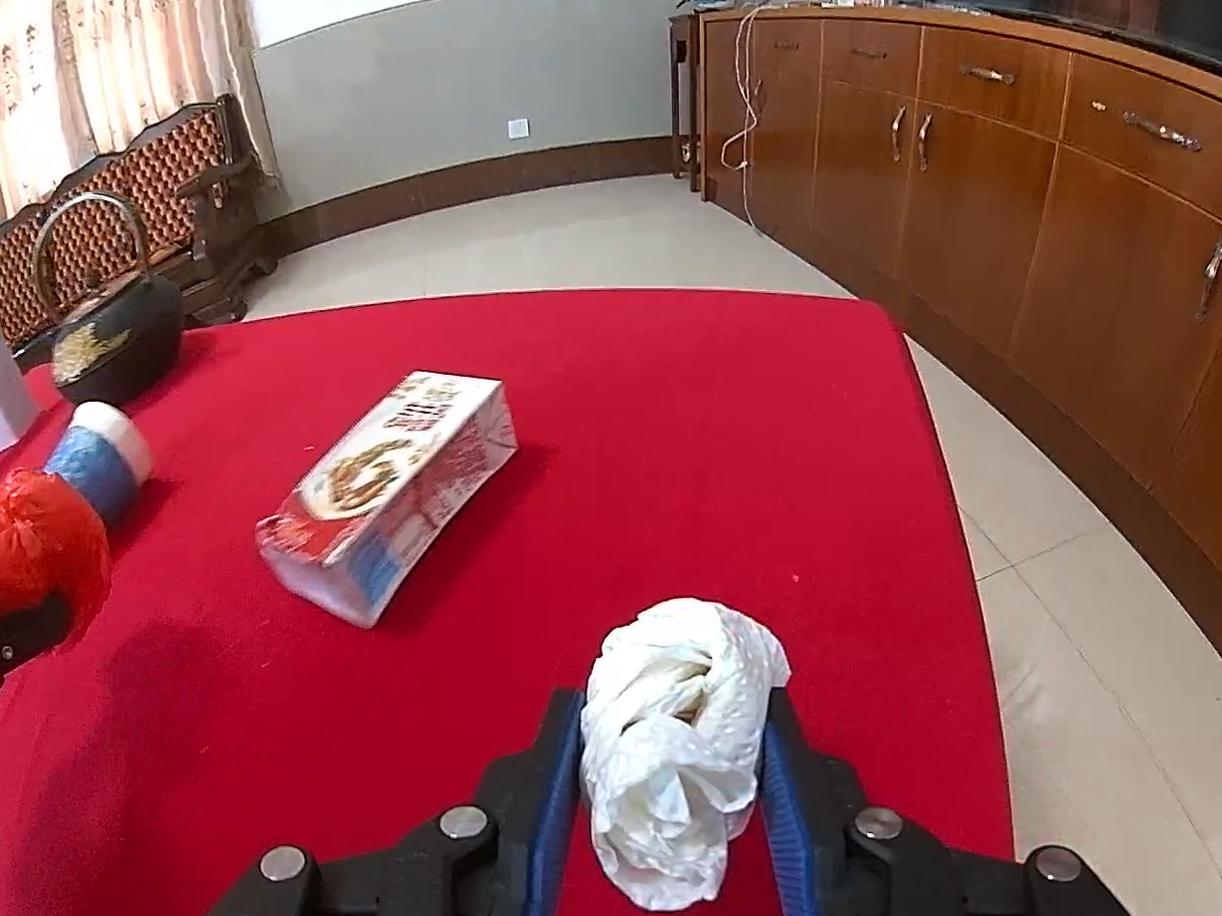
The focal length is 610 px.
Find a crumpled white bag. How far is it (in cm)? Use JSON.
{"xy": [673, 760], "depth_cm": 8.7}
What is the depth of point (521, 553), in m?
0.222
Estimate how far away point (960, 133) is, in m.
0.854
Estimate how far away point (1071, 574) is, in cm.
78.0
